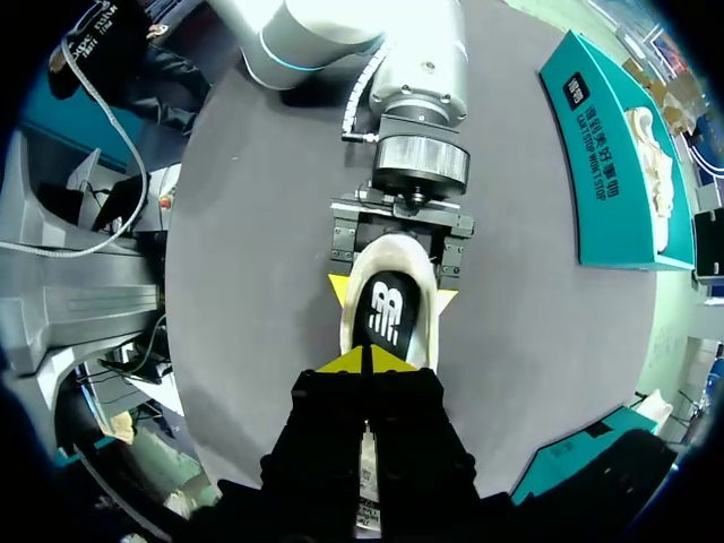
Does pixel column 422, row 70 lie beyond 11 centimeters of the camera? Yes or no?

yes

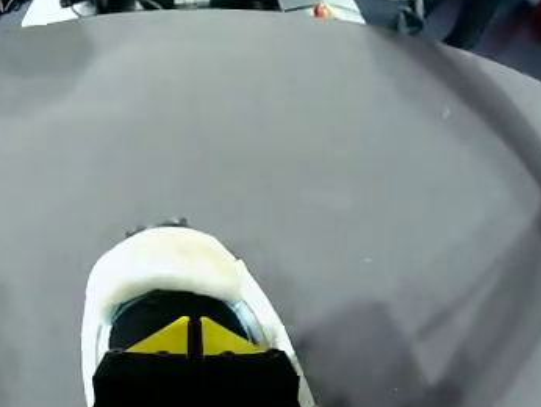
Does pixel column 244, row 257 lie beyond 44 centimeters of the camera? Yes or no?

no

